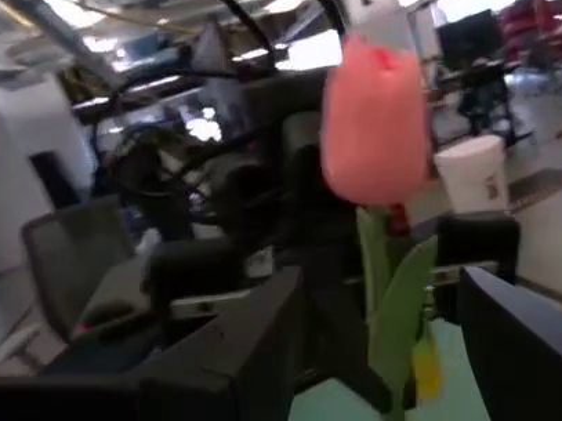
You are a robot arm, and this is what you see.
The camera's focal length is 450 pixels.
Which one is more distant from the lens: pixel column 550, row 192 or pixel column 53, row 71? Pixel column 53, row 71
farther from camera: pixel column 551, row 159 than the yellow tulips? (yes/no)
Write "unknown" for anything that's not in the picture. unknown
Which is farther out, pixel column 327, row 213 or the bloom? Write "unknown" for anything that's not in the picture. Pixel column 327, row 213
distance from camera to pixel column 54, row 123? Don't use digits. Five hundred thirty centimetres
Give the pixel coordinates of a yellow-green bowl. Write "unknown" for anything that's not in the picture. unknown
